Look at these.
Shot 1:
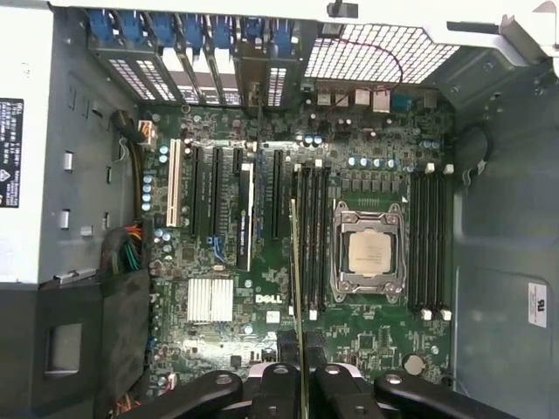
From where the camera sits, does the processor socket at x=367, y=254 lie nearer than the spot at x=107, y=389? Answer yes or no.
no
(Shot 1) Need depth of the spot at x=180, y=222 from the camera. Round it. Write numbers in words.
thirty-five centimetres
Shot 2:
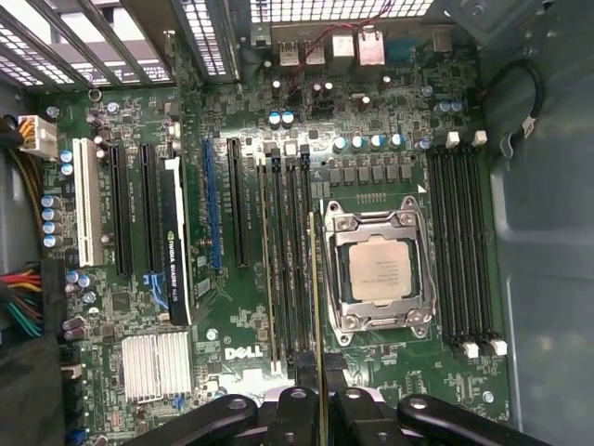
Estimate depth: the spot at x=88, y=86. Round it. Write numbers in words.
twenty-six centimetres
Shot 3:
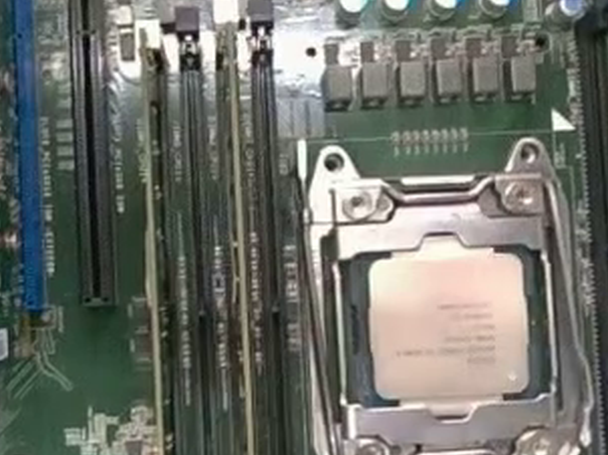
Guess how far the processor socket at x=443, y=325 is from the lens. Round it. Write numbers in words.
twenty-two centimetres
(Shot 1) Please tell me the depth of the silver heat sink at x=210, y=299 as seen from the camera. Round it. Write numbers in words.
thirty-four centimetres
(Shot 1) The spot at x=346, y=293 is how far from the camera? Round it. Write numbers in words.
thirty-six centimetres
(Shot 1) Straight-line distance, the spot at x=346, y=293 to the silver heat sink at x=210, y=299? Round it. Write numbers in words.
fourteen centimetres
